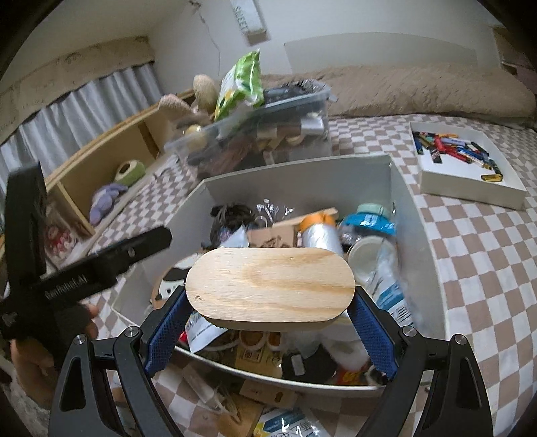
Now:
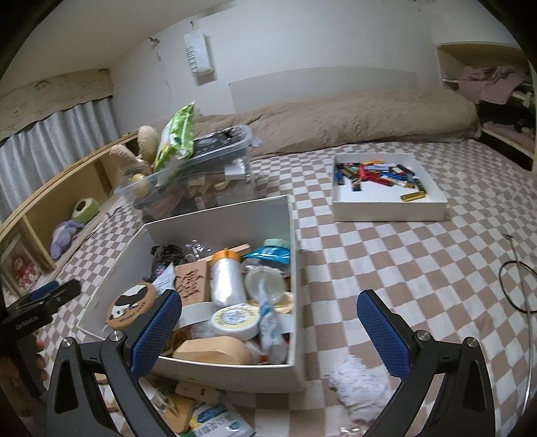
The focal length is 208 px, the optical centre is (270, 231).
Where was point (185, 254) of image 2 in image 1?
[255, 216]
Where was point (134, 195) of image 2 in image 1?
[189, 149]
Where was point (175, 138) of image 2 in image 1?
[242, 84]
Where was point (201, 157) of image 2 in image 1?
[274, 106]
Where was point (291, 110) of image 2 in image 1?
[355, 73]
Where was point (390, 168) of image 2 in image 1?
[465, 144]
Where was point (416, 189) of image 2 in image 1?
[493, 171]
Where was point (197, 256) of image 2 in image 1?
[271, 220]
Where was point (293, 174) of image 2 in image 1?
[366, 137]
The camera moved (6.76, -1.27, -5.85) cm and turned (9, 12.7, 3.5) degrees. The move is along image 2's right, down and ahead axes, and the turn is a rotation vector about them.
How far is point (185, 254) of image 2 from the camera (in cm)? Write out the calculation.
Same point in image 1: (255, 216)
Lens distortion: too large to triangulate
Estimated depth ≈ 36.7 cm
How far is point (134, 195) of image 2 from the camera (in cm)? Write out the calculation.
Same point in image 1: (189, 149)
Lens distortion: too large to triangulate
Estimated depth ≈ 43.4 cm
